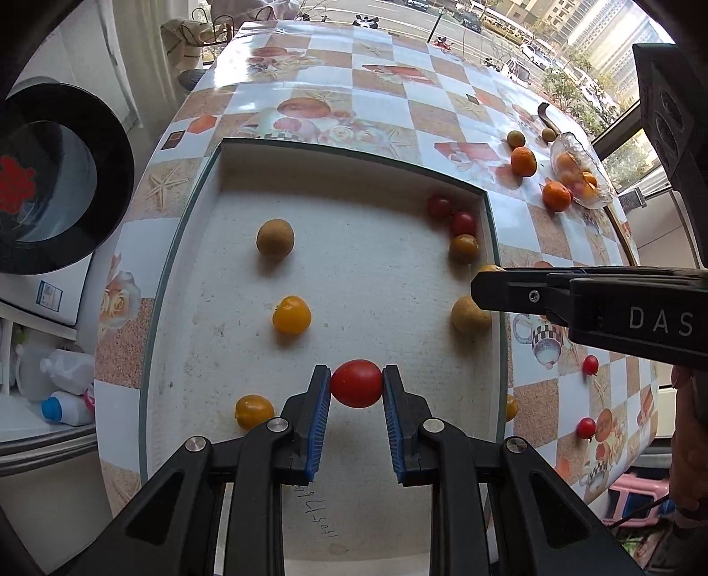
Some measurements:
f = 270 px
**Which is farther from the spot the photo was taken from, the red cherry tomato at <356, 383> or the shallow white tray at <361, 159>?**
The shallow white tray

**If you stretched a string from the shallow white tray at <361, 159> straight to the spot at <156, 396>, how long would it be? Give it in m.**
About 0.205 m

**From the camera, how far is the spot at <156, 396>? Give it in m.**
About 0.119 m

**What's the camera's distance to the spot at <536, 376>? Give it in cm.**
About 19.9 cm

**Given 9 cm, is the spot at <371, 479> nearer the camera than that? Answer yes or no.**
No

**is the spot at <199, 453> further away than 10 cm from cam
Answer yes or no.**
No

